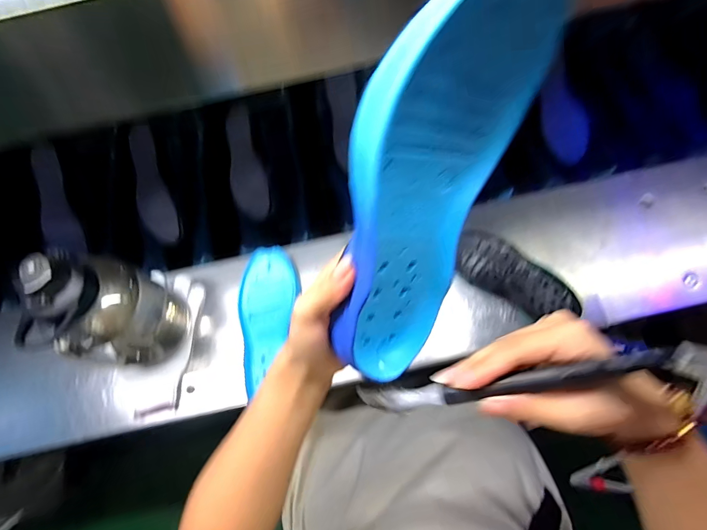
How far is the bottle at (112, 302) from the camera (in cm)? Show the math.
Opposite edges: (16, 292), (189, 321)
Physical span ≈ 23.0 cm
Apparent span = sqrt((189 - 16)^2 + (321 - 292)^2) = 175 px
Focal length ≈ 360 px
Distance = focal length * physical span / apparent span = 360 * 23.0 / 175 = 47.3 cm
